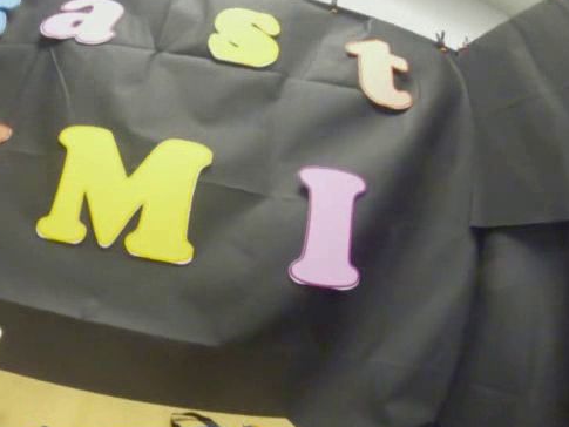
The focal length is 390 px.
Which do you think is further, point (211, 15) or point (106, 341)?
point (211, 15)

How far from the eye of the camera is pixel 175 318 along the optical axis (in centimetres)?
78.2

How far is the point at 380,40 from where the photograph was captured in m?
1.19

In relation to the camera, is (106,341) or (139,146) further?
(139,146)

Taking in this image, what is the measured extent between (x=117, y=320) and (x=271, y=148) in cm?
60.7

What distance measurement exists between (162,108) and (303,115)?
14.55 inches

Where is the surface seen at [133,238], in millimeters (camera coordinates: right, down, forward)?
(-340, 59, 828)

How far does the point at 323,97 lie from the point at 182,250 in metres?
0.63

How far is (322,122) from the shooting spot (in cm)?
104.5

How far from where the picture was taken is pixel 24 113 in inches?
33.58

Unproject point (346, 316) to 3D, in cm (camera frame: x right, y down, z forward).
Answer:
(16.1, 26.6, 90.5)

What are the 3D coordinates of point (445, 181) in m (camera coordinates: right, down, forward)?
(0.491, -0.130, 1.097)

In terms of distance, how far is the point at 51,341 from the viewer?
2.225ft

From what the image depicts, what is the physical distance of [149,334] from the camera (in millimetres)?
749

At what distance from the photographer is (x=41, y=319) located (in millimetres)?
685

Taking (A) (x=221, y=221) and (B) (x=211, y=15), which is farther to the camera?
(B) (x=211, y=15)

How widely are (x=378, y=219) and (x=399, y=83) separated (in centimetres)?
52.1

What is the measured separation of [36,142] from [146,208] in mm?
361

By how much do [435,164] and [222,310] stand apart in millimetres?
783

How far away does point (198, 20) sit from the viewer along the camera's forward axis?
1.07 metres

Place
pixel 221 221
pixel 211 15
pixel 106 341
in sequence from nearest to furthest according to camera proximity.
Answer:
pixel 106 341
pixel 221 221
pixel 211 15

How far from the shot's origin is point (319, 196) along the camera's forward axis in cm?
97.0

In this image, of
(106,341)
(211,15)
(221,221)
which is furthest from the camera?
(211,15)
